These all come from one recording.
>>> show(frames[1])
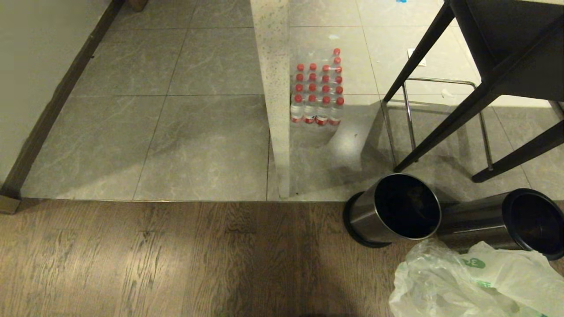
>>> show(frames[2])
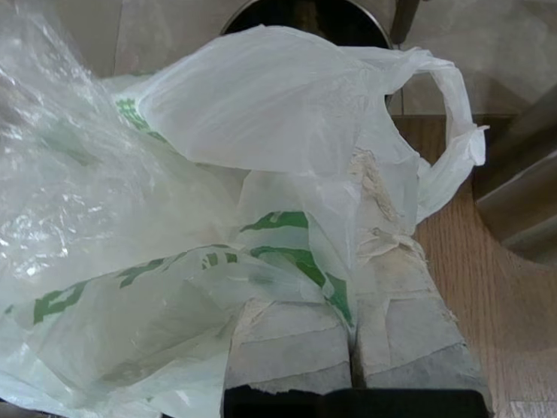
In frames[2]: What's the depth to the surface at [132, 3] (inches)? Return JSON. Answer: {"result_in": 35}
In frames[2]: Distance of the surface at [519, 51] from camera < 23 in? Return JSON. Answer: {"result": false}
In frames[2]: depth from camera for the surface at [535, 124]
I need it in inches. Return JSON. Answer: {"result_in": 23}
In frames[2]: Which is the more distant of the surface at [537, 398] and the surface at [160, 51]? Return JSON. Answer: {"result": "surface at [160, 51]"}
